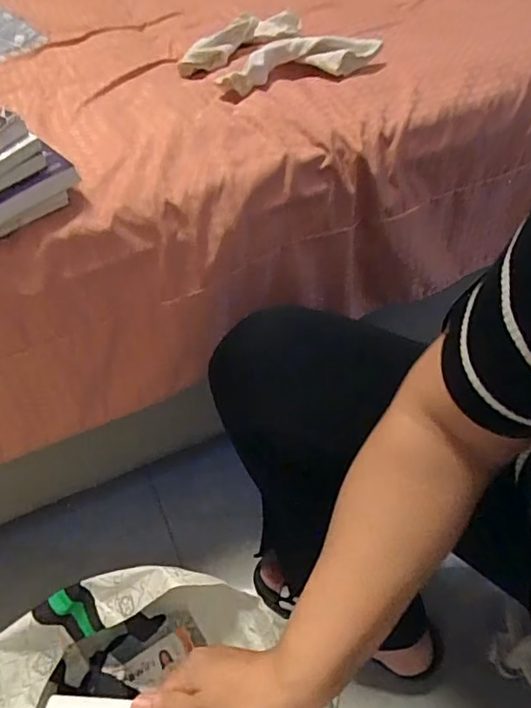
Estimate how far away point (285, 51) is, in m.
0.60
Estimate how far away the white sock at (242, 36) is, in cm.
71.7
